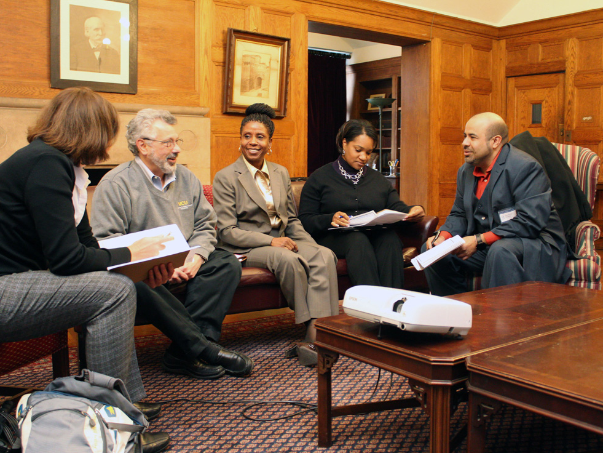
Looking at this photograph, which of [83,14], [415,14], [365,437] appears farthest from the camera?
[415,14]

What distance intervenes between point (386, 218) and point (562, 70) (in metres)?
5.20

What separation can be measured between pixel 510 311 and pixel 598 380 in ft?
2.13

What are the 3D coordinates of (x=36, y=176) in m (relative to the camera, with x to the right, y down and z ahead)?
(-0.76, -0.14, 1.65)

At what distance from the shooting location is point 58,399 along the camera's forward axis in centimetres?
149

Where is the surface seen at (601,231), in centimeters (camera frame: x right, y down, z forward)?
(354, 5, 666)

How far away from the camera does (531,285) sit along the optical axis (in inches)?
90.7

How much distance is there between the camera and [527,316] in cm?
178

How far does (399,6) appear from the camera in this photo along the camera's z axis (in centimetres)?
661

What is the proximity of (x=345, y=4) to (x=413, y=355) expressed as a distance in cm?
545

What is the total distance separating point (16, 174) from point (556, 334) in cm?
160

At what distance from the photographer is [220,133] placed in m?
5.37

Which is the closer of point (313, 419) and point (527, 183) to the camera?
point (313, 419)

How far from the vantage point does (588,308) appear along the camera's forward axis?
1880 mm

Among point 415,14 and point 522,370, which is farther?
point 415,14

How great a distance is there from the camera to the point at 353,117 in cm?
989

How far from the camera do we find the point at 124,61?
4716 mm

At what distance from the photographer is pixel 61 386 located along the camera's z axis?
158 centimetres

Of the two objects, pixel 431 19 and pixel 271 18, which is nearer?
pixel 271 18

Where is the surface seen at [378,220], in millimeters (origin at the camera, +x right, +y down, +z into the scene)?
(412, -31, 3015)

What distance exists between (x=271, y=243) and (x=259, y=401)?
3.22 feet

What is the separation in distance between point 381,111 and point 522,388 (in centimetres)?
799

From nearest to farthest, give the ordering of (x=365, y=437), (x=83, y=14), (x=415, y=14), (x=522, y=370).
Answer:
(x=522, y=370) → (x=365, y=437) → (x=83, y=14) → (x=415, y=14)
